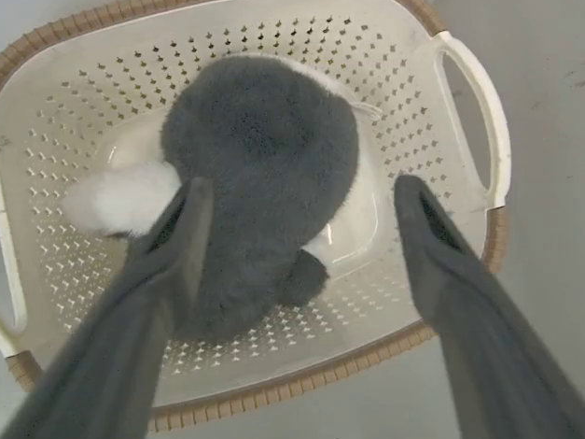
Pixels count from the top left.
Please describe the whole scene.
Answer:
A cream-coloured basket with a perforated interior, a brown wrapped rim and pale handles rests on a plain grey surface. Inside it lies a soft, fuzzy item that is mostly dark grey with some white parts. Two blurry dark gripper fingers extend into the view from the lower left and lower right.
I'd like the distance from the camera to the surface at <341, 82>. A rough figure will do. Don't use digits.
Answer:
thirty-nine centimetres
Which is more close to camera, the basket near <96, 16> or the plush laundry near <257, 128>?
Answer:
the basket
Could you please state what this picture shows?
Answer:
The picture shows a fuzzy dark grey and white item lying in a cream-coloured basket, seen from above between two gripper fingers.
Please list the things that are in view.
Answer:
A basket, a fuzzy dark grey and white item, and two gripper fingers are in view.
